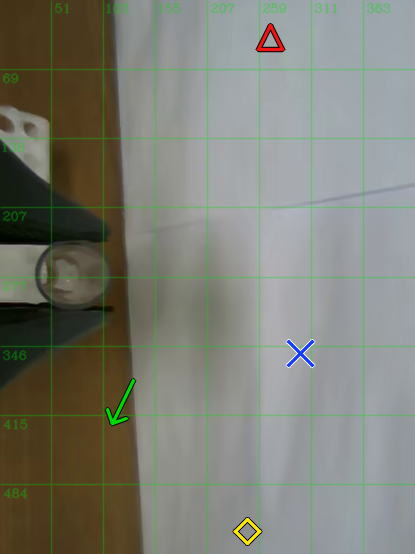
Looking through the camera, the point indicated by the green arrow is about 48.1 centimetres away.
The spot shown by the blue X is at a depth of 31.6 centimetres.
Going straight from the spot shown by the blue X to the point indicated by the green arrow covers 28.7 centimetres.
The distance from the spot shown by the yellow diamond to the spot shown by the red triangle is 46.0 centimetres.
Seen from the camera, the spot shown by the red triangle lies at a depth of 33.0 centimetres.
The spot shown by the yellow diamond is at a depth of 36.4 centimetres.
